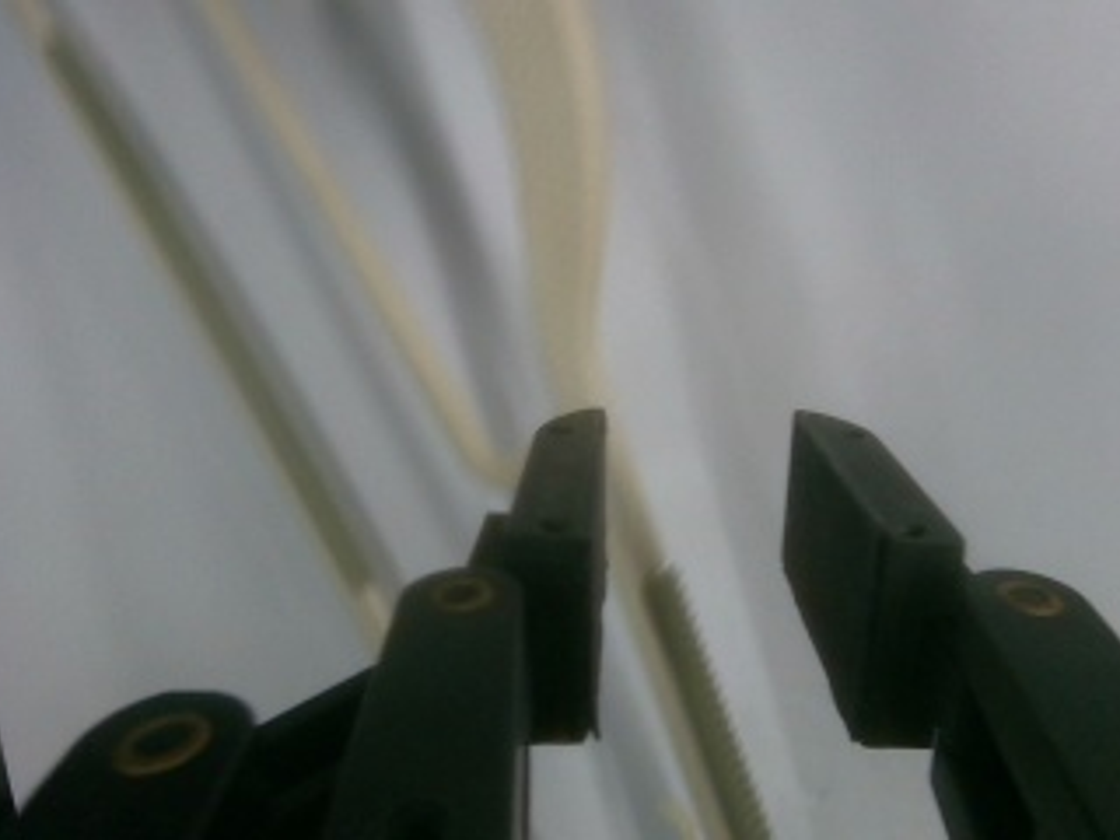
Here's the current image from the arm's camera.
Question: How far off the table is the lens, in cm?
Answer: About 17.3 cm

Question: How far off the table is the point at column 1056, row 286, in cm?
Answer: About 0.0 cm

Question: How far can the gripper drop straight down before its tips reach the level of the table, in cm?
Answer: About 6.1 cm

